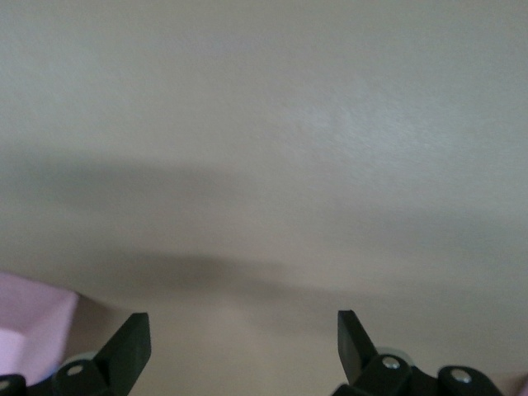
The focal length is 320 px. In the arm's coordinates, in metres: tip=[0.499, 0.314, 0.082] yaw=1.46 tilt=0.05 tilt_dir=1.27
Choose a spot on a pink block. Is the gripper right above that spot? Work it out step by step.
Pink block: at (37, 309)
Where the gripper would land: (246, 262)
Offset right in the picture ≈ -0.139 m
Offset up in the picture ≈ -0.017 m
Picture right, in the arm's axes = (cos(yaw), sin(yaw)) = (cos(1.46), sin(1.46)) = (0.111, 0.994)
Picture up, in the arm's axes = (-sin(yaw), cos(yaw)) = (-0.994, 0.111)
Move = offset right × picture right + offset up × picture up = -0.139 × (0.111, 0.994) + (-0.017) × (-0.994, 0.111) = (0.001, -0.140) m
Target = tip + move = (0.499, 0.314) + (0.001, -0.140) = (0.500, 0.174) m
Distance to move = √(0.001² + (-0.140)²) = 0.140 m
Lined up (within 0.02 m)? 0.140 ≥ 0.02, so no
